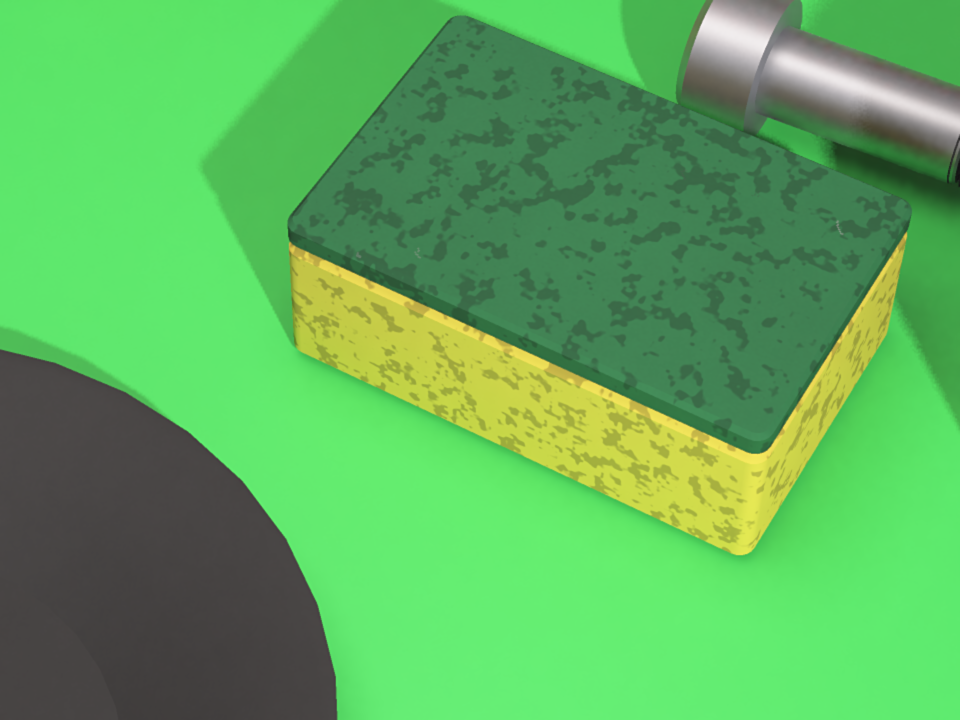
1. Please tell me the depth of the sponge at [597, 279] as seen from the camera. Answer in inches.
21.0 inches
2. How far does pixel [409, 196] sit from the sponge at [597, 279]? Answer in inches.
1.6 inches
3. Kindly provide the distance between pixel [155, 53] and pixel [265, 559]. Answer in inches.
5.8 inches
4. Where along the depth axis is pixel [409, 196], counting from the camera? Answer in inches.
21.5 inches
5. which of pixel [155, 53] and pixel [149, 695] does the camera see from farther away
pixel [155, 53]
